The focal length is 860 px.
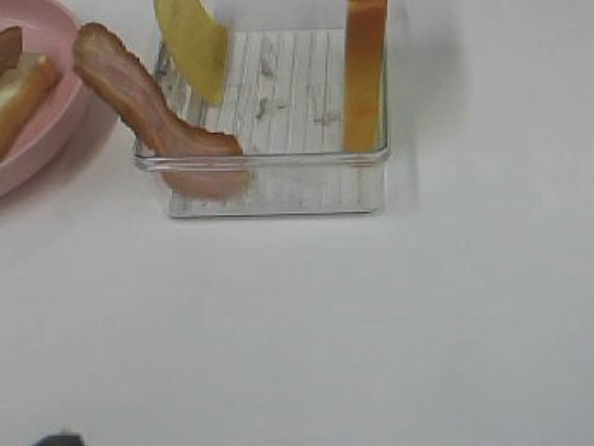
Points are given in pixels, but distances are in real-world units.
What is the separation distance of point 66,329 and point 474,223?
219mm

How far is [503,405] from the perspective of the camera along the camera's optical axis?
38.4 centimetres

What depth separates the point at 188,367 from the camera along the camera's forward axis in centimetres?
41.7

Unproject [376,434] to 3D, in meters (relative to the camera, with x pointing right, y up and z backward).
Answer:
(0.035, -0.095, -0.381)

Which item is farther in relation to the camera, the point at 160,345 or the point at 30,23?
the point at 30,23

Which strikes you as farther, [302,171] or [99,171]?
[99,171]

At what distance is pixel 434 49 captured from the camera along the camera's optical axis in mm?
568

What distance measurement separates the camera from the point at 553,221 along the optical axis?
45.7 centimetres

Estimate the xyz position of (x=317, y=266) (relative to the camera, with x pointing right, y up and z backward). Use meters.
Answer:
(0.011, -0.023, -0.452)

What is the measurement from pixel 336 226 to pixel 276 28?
189 millimetres

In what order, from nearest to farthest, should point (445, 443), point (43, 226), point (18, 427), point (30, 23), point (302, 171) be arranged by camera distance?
point (445, 443) < point (18, 427) < point (302, 171) < point (43, 226) < point (30, 23)

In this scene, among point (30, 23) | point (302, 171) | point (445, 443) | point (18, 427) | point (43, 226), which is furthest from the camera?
point (30, 23)

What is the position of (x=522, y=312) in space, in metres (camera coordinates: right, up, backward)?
(0.112, -0.044, -0.418)

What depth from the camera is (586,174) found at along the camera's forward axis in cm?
47.8

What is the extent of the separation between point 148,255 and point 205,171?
0.06 m

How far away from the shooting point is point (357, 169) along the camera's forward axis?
0.45 metres

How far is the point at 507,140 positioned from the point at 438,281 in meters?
0.12

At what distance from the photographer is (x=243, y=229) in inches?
18.72

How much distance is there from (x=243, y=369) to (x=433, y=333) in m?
0.09

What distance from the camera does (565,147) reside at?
1.620 feet

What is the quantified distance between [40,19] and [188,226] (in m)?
0.20

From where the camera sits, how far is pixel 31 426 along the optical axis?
1.326ft

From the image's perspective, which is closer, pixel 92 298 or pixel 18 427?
pixel 18 427
